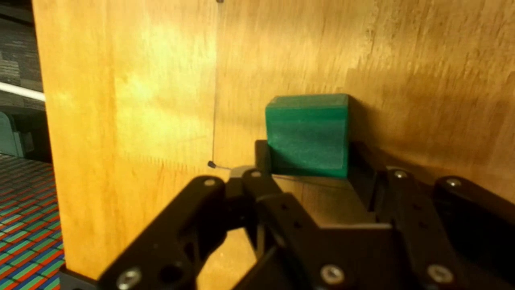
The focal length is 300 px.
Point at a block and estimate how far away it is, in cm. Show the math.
Location: (306, 118)
Edges: (267, 135), (347, 135)
Apparent size = 347 − 267 = 80 px
True size ≈ 4.1 cm
Depth = focal length × true size ÷ apparent size = 300 × 4.1 ÷ 80 = 15.4 cm
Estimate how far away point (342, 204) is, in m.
0.190
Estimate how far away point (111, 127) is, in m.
0.236
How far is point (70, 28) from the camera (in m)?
0.226
